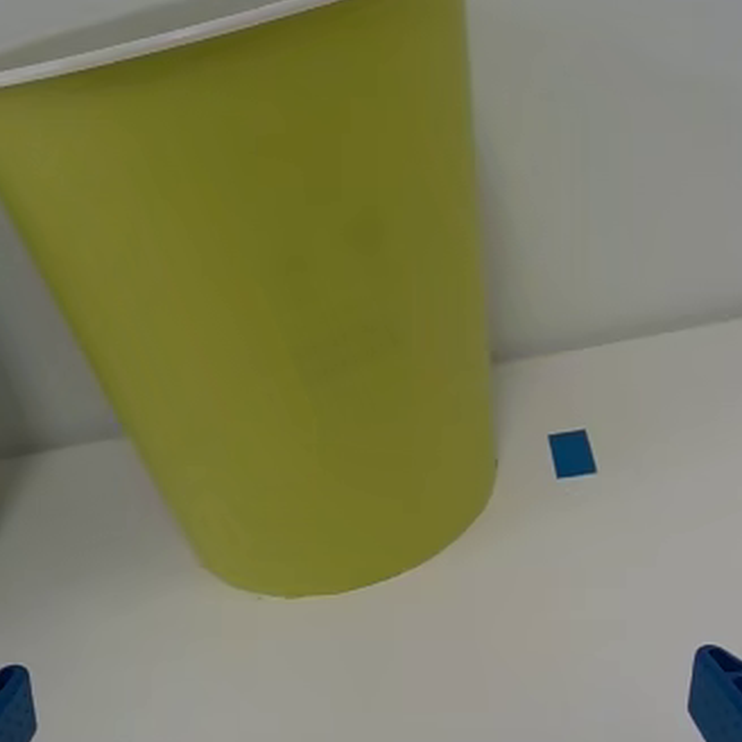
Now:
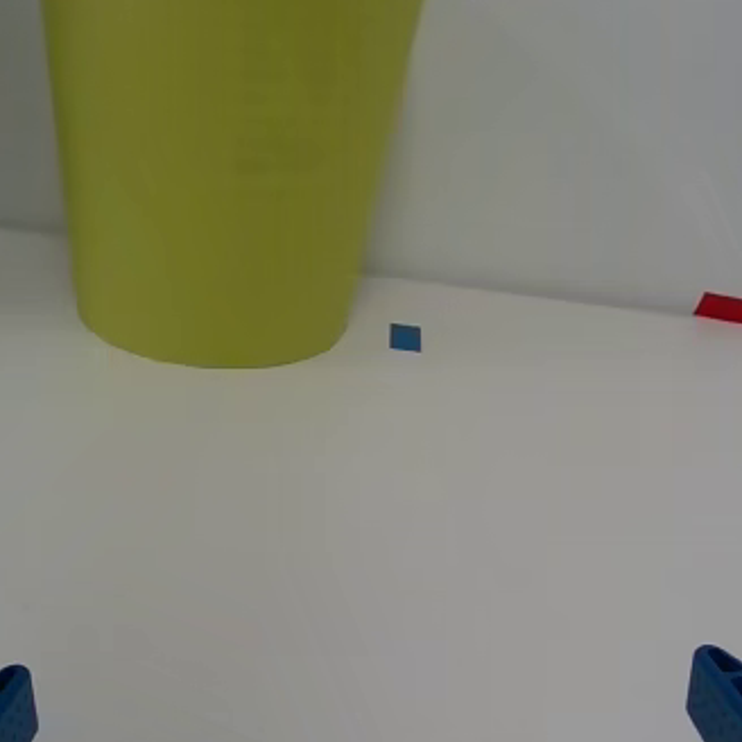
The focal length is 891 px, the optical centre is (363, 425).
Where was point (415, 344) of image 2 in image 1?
[584, 462]
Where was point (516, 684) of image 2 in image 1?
out of view
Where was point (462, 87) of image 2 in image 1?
[544, 120]
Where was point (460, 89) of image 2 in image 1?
[542, 123]
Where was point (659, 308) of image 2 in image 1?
out of view
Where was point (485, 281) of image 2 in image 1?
[639, 321]
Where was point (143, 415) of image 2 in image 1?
[296, 694]
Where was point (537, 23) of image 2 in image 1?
[613, 14]
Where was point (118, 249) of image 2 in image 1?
[210, 494]
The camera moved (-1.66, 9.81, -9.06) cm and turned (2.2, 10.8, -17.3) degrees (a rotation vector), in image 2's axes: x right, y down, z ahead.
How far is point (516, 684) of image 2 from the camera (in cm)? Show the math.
In image 1: out of view, so can't triangulate
Estimated depth ≈ 29.3 cm
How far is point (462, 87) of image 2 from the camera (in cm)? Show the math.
In image 1: (544, 120)
Lens distortion: small
With the camera's turn undone = (544, 120) rotated by (-2.2, -10.8, 17.3) degrees = (449, 205)
Disparity in y = 205 − 87 = 118 px
Pixels from centre = 205 − 425 = -220 px
Depth = (focal length × move down − pixels from centre × move ahead) ÷ disparity = (891 × 9.81 − (-220) × (-9.06)) ÷ 118 = (8740.71 − 1993.2) ÷ 118 = 6747.51 ÷ 118 = 57.2 cm
